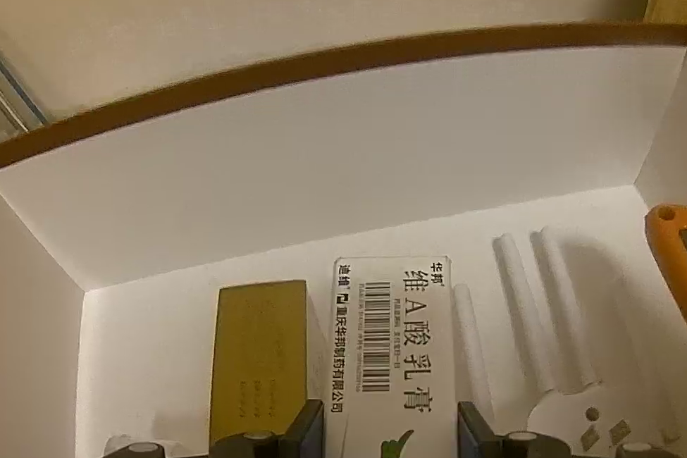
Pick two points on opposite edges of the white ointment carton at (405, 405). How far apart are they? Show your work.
Actual size ≈ 3.4 cm
Edge pixels: (332, 407), (456, 405)
Size in the image = sqrt((456 - 332)^2 + (407 - 405)^2) = 124 px
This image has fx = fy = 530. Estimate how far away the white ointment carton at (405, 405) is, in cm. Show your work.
Distance = focal length * actual size / size in the image = 530 * 3.4 / 124 = 14.5 cm
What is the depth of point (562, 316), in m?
0.246
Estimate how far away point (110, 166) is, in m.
0.198
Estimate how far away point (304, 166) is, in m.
0.227
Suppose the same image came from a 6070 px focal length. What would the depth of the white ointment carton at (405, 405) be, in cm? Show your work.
Distance = focal length * actual size / size in the image = 6070 * 3.4 / 124 = 166.4 cm
